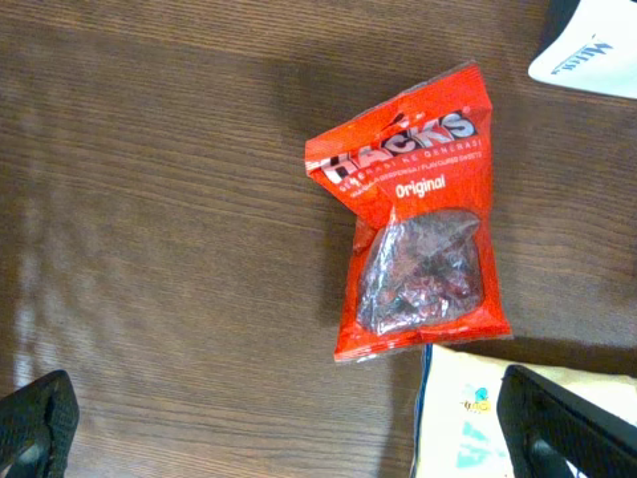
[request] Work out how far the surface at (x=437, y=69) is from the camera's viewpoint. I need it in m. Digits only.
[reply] 0.272
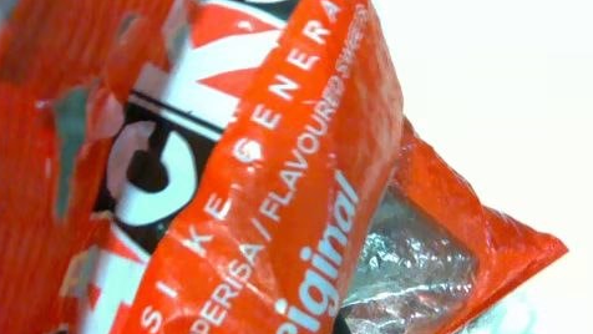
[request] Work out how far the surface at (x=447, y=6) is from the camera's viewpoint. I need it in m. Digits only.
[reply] 0.402
